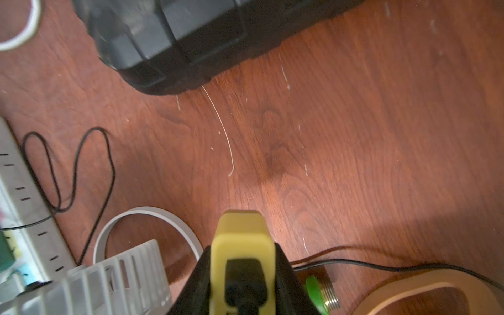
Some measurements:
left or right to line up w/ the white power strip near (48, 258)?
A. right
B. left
B. left
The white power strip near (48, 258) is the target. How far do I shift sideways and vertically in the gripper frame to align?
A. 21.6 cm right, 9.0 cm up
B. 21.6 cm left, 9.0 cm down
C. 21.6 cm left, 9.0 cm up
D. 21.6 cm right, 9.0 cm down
B. 21.6 cm left, 9.0 cm down
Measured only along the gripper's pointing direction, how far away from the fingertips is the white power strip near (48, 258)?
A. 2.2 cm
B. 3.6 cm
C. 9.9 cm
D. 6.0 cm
D. 6.0 cm
